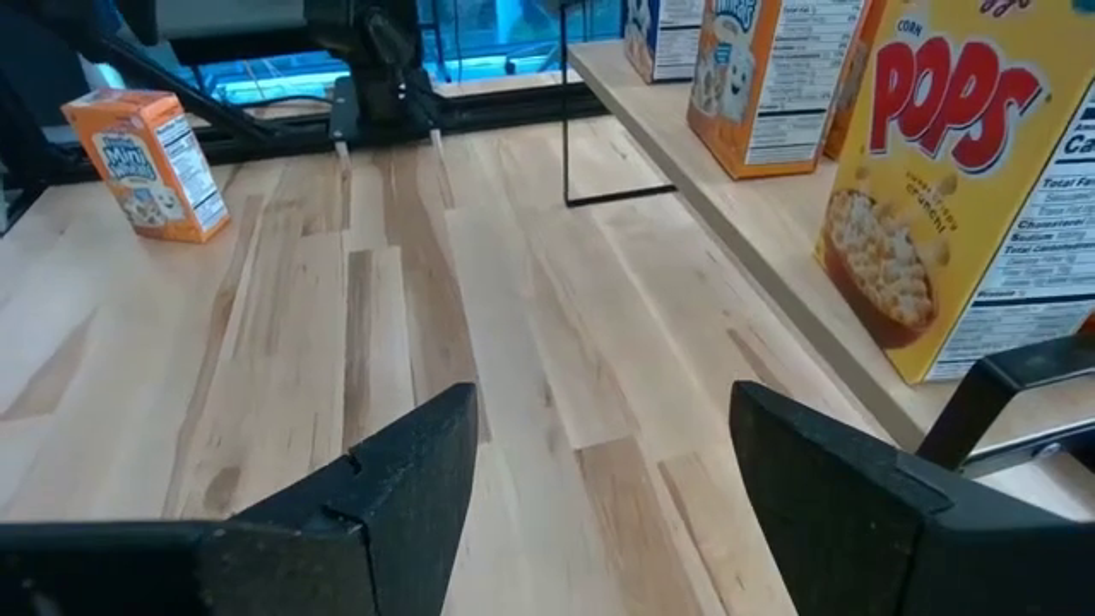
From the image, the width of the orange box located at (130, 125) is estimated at 0.09 meters.
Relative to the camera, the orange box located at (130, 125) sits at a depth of 0.43 meters.
